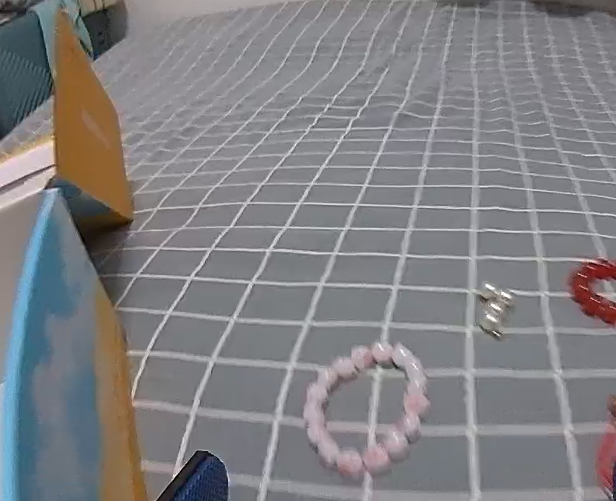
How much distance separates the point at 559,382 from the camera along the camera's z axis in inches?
8.79

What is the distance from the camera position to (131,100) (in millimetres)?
824

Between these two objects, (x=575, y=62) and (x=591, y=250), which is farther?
(x=575, y=62)

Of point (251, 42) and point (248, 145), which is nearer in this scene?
point (248, 145)

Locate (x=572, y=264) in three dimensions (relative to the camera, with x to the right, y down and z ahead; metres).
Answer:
(0.187, 0.006, 0.305)

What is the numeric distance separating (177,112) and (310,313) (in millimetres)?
534

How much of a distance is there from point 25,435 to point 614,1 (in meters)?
1.245

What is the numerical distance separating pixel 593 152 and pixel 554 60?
1.171ft

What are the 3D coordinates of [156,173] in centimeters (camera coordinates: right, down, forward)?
(-17.9, -9.3, 53.8)

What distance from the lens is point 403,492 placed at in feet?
0.634

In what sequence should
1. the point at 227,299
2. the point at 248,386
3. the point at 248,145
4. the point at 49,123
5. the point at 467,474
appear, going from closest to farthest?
1. the point at 467,474
2. the point at 248,386
3. the point at 227,299
4. the point at 248,145
5. the point at 49,123

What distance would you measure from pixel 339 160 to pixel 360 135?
0.070 meters

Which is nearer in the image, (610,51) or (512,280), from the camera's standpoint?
(512,280)

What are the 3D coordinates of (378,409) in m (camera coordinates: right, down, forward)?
(0.034, 0.081, 0.233)

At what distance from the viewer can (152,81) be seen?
0.877 m

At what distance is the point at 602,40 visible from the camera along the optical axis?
758mm

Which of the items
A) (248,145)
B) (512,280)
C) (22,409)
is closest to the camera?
(22,409)

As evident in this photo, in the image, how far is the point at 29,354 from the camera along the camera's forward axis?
15.2 cm

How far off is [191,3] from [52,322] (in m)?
1.194

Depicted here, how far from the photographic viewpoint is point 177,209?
17.75 inches

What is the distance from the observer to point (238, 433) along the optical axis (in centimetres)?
23.5

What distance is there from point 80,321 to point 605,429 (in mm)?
272

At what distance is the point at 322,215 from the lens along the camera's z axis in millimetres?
401
